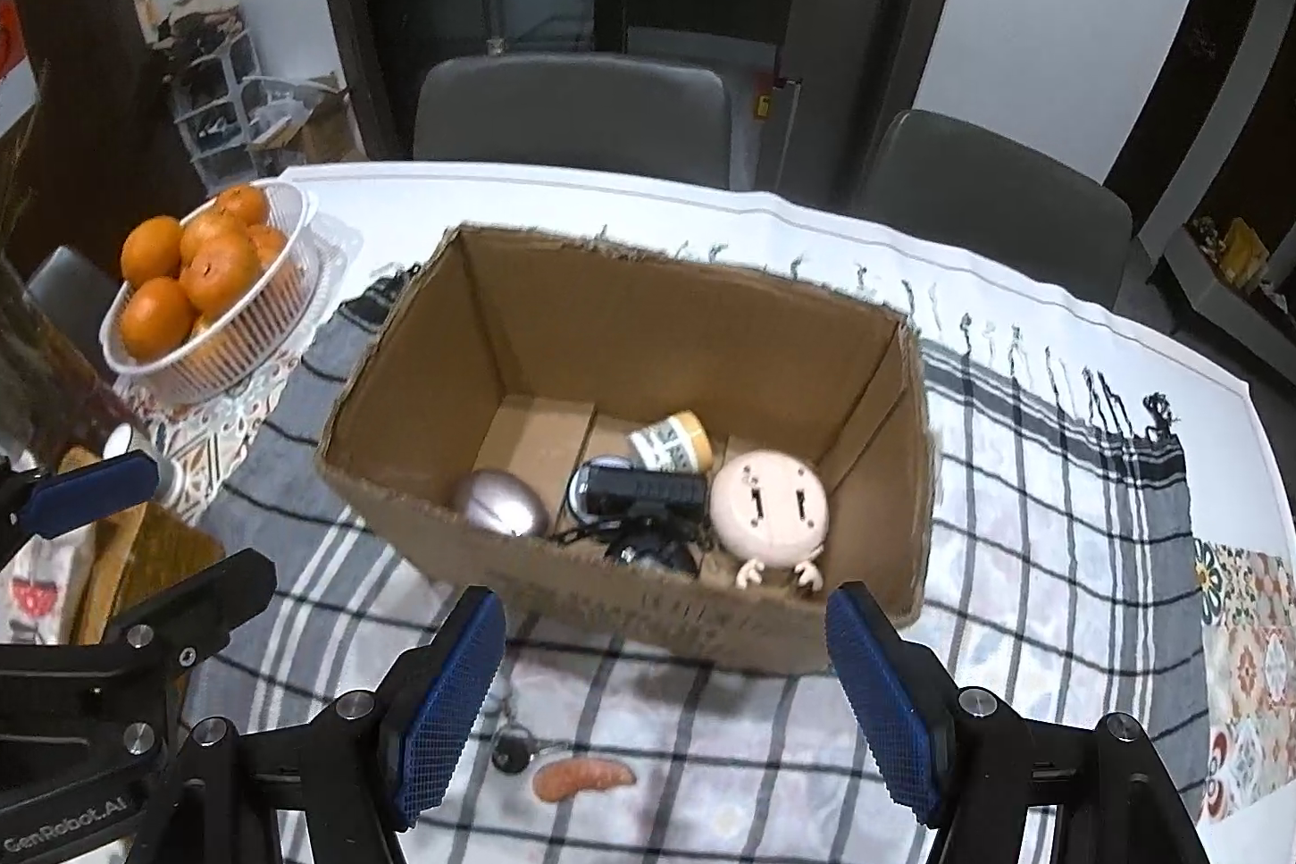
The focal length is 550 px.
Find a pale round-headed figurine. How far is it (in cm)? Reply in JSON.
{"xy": [766, 496], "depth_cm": 29.7}
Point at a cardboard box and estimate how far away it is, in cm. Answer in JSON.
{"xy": [522, 351], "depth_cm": 32.8}
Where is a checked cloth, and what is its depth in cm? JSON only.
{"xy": [761, 859], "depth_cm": 23.9}
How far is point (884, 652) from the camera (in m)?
0.089
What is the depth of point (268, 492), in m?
0.330
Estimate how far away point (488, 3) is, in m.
1.050
